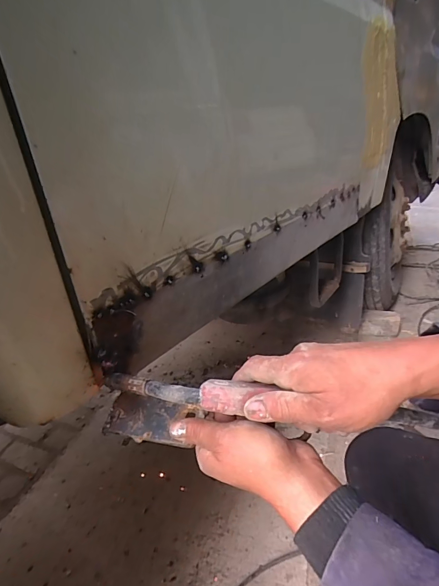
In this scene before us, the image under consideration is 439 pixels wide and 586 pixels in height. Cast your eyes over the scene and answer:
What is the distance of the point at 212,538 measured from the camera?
31.36 inches

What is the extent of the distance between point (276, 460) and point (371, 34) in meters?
0.894

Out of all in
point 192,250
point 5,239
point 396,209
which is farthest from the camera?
point 396,209

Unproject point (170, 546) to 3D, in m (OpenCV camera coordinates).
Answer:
(-0.116, 0.595, 0.814)

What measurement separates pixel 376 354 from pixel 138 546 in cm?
84.6

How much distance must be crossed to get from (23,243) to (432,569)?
1.311 ft

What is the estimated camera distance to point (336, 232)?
811mm

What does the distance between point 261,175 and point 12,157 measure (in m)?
1.560

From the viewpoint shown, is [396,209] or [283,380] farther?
[396,209]

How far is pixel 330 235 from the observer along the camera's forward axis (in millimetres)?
788

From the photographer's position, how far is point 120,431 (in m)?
0.368

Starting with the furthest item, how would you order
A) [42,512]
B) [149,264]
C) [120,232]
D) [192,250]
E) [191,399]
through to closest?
[42,512] > [192,250] > [149,264] > [120,232] > [191,399]

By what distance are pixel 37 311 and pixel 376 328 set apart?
1.251 m

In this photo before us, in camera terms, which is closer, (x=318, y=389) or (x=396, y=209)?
(x=318, y=389)

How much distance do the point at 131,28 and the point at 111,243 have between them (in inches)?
44.77

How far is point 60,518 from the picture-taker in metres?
0.966

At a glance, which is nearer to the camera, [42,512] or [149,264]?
[149,264]

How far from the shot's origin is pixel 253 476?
0.979ft

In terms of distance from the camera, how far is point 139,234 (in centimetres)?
38.6

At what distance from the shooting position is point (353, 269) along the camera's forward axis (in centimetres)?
109.5

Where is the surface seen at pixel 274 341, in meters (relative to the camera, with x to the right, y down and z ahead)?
(0.238, 0.210, 1.491)

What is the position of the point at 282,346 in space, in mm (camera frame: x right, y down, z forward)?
(262, 223, 1444)

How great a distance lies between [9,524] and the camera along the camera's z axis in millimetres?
1005
